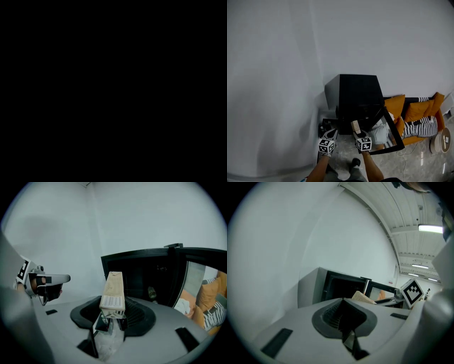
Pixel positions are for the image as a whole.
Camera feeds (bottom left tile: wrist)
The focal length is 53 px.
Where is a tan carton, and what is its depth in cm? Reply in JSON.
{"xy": [113, 290], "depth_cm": 10.0}
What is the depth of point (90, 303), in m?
0.068
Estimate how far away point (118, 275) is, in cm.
13.1
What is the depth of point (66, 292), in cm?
36.3
